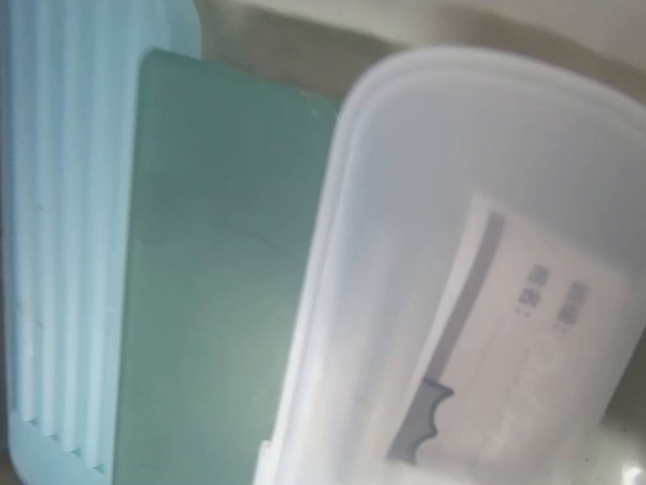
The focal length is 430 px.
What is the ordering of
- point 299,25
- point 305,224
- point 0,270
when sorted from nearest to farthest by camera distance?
point 305,224 < point 299,25 < point 0,270

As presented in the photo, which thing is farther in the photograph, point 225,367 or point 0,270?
point 0,270

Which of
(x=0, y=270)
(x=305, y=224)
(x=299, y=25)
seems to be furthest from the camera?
(x=0, y=270)

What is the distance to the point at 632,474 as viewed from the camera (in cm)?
10.7

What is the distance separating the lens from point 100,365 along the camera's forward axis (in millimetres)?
166

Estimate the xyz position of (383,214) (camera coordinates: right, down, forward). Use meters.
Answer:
(0.015, -0.006, 0.103)

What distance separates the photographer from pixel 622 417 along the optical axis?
10.7 cm

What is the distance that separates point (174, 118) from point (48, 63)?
61mm

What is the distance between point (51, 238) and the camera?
16.5 cm

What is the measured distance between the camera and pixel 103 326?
0.531 feet

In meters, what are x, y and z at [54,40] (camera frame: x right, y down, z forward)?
(-0.086, -0.060, 0.148)

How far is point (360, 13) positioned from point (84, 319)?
139 mm

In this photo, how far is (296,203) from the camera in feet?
0.361

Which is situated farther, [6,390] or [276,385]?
[6,390]

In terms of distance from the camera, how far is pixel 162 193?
130 millimetres

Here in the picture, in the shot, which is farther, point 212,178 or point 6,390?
point 6,390

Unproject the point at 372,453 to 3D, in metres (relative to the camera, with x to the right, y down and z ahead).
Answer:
(0.013, 0.053, 0.111)

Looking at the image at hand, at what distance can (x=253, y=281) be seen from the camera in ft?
0.387

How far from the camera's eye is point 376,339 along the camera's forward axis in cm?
10.7

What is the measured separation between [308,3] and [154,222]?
7.5 centimetres

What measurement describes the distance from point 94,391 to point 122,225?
0.068 m

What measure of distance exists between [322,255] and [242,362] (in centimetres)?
4.0

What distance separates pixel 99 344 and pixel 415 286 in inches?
4.96
